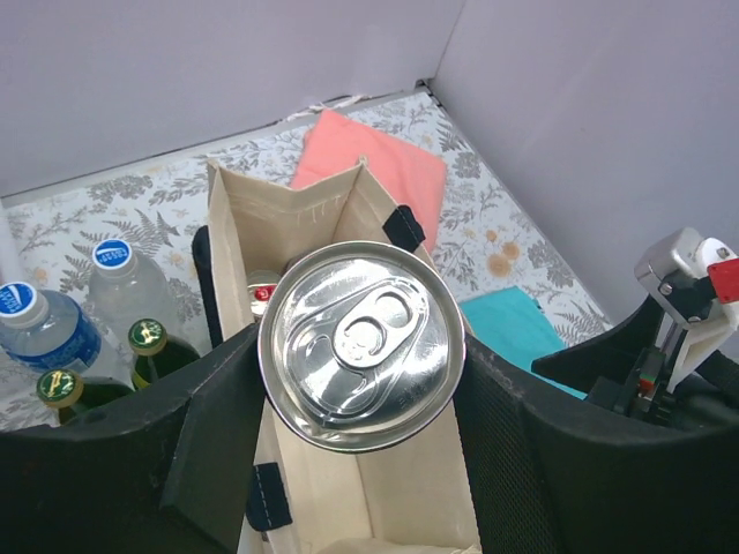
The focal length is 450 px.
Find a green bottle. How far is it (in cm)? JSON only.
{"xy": [163, 352], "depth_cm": 38.0}
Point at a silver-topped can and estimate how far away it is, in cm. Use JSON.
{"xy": [363, 329], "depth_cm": 11.9}
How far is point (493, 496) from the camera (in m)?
0.10
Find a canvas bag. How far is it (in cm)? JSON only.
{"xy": [404, 493], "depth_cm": 43.4}
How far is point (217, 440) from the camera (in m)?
0.10
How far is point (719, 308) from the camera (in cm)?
21.2
